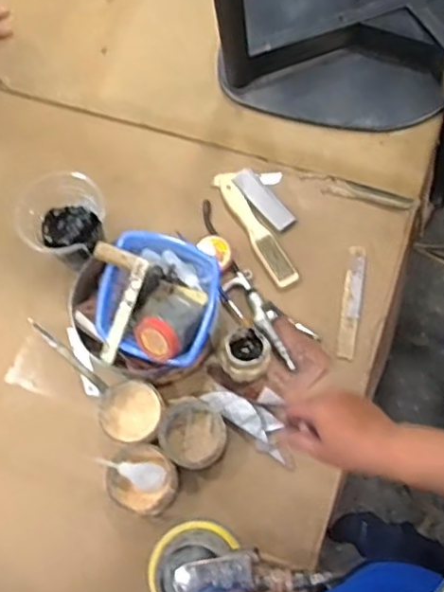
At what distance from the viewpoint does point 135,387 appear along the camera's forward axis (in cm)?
83.5

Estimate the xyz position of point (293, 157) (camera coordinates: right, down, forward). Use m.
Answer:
(0.111, -0.213, 0.956)

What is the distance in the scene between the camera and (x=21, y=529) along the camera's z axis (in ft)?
2.669

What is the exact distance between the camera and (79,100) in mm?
1013

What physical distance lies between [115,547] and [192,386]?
221 millimetres

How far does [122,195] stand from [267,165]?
8.92 inches

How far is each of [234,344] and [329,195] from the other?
0.914ft

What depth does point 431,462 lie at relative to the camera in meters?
0.541

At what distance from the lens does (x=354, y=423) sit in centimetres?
59.5

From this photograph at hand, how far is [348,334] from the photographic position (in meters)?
0.852

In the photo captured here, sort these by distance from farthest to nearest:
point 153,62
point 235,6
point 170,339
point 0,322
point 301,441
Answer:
1. point 153,62
2. point 0,322
3. point 235,6
4. point 170,339
5. point 301,441

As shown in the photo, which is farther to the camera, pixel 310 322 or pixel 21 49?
pixel 21 49

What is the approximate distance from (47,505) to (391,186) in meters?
0.663

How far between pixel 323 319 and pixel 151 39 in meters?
0.558

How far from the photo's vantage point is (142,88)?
1.012 metres

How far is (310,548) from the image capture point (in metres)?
0.779

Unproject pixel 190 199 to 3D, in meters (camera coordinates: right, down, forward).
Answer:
(-0.047, -0.145, 0.940)

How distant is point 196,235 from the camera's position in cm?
92.2

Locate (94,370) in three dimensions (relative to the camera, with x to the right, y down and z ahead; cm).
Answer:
(-17.5, 10.2, 86.3)

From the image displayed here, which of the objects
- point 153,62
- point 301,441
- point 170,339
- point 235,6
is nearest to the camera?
point 301,441

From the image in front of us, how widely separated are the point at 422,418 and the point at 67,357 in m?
0.867

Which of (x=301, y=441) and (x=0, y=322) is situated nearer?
(x=301, y=441)
